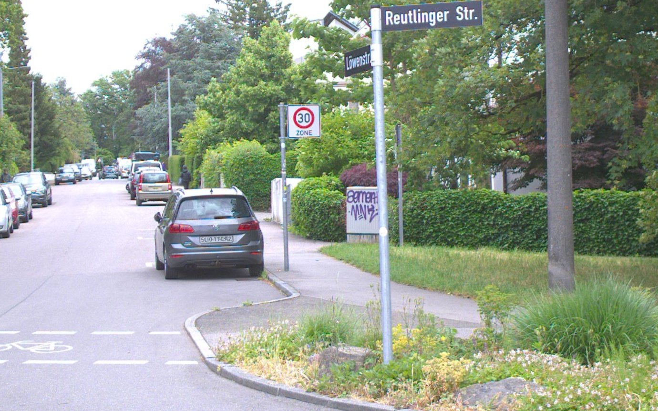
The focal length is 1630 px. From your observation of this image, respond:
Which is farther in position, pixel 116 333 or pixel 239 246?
pixel 239 246

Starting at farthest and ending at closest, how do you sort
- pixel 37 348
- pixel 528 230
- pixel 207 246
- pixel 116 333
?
pixel 528 230, pixel 207 246, pixel 116 333, pixel 37 348

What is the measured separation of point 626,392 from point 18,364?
7.00 metres

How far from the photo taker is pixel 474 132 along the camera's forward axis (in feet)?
86.4

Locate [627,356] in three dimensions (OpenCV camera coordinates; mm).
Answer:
(2051, 1032, 11298)

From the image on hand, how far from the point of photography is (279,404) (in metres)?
12.9

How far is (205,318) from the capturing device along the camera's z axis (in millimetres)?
21371

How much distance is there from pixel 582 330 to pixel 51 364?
18.0ft

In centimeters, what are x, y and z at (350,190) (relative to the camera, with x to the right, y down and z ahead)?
(58, -41, 4336)

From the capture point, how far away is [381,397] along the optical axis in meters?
12.3

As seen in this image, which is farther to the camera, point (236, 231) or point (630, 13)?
point (236, 231)

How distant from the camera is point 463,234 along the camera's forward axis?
3827cm

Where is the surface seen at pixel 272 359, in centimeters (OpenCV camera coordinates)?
(-51, 137, 1469)

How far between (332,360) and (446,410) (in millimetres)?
1857

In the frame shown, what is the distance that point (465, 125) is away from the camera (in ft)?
81.3

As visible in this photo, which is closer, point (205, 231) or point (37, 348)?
point (37, 348)

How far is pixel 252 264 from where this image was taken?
28.4m

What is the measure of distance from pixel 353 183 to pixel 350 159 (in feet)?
12.1

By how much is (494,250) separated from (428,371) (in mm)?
21839

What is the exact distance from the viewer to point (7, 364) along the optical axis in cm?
1601

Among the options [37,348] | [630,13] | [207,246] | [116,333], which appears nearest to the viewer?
[37,348]

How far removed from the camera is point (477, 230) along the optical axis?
38.2 metres

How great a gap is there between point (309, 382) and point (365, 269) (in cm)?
1619
